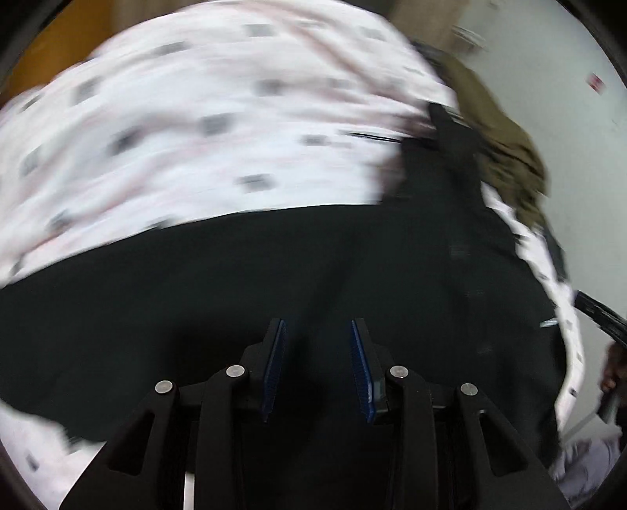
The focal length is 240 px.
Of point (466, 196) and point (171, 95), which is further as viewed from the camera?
point (466, 196)

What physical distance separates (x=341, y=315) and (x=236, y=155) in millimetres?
240

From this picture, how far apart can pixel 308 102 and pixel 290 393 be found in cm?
40.5

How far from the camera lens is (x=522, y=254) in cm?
31.1

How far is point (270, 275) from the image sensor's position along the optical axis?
0.213 metres

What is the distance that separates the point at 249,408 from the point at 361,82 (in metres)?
0.485

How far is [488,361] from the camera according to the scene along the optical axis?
0.210 meters

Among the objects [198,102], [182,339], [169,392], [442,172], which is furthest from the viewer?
[442,172]

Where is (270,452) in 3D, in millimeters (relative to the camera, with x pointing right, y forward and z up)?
(-35, 143, -148)

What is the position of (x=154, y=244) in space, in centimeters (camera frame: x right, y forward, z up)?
(-15.6, 19.7, 1.8)

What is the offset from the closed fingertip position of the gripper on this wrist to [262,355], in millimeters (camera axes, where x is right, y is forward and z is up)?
(-20, -43, -1)

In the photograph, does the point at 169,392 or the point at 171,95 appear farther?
the point at 171,95

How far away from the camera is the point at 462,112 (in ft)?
1.552

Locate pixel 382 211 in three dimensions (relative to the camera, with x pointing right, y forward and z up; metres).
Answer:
(0.078, 0.267, 0.059)

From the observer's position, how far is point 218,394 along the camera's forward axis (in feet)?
0.208

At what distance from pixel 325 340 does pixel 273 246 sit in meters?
0.098

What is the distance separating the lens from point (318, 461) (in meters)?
0.145

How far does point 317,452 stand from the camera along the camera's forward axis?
0.149 m

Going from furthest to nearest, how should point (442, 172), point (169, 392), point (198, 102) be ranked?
point (442, 172)
point (198, 102)
point (169, 392)

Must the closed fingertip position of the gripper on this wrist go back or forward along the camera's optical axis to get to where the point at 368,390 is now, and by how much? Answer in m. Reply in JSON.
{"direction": "back", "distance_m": 0.059}

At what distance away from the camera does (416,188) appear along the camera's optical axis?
300mm

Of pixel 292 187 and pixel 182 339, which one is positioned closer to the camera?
pixel 182 339

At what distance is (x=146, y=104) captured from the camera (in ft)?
0.638

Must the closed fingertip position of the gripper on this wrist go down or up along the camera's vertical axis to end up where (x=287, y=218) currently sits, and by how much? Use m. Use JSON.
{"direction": "up", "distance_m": 0.079}

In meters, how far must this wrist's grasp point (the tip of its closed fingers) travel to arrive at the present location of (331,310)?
0.078

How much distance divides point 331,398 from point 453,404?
0.133 metres

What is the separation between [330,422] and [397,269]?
0.159m
